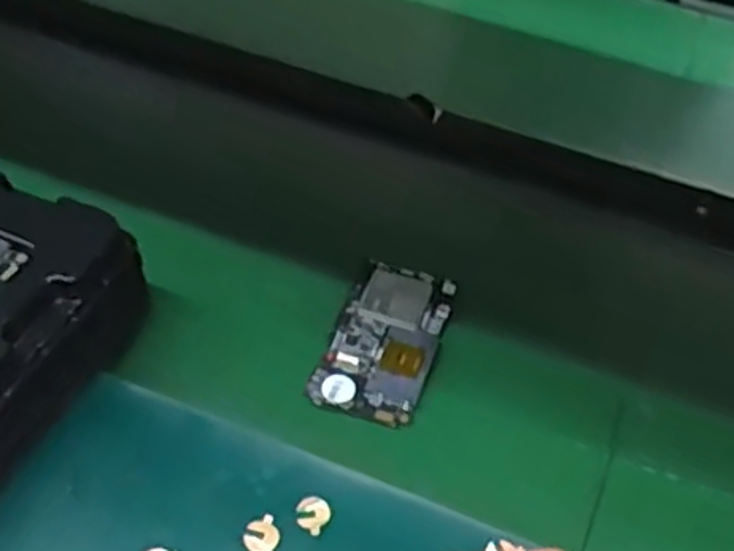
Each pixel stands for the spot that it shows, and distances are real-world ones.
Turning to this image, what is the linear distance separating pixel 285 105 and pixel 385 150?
13.7cm

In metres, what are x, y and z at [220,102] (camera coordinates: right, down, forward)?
(-0.162, -0.189, 1.003)

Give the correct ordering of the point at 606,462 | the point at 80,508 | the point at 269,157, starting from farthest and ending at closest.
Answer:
the point at 269,157 > the point at 606,462 > the point at 80,508

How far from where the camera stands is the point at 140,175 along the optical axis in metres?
0.996

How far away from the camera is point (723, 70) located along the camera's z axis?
0.842m

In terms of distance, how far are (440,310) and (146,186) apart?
21.40 inches

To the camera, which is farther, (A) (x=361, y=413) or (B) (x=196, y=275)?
(B) (x=196, y=275)

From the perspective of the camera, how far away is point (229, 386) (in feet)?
3.763

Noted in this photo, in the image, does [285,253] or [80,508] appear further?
[285,253]

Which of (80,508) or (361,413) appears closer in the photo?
(80,508)

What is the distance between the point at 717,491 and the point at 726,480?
0.014 meters

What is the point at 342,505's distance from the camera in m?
0.457

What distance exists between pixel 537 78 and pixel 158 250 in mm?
498

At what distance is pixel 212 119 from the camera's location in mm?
1009

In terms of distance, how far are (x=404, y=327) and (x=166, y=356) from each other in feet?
1.946

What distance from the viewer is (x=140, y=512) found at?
439mm

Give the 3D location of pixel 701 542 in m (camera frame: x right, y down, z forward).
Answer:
(0.184, 0.147, 0.473)

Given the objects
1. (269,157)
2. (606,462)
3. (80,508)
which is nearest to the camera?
(80,508)

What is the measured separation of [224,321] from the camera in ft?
3.716

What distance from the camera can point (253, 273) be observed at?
114.4 centimetres

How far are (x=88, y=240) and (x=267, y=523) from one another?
0.173 m

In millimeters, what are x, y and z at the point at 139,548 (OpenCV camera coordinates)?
(-112, 135, 429)

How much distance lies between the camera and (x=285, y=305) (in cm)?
118.2
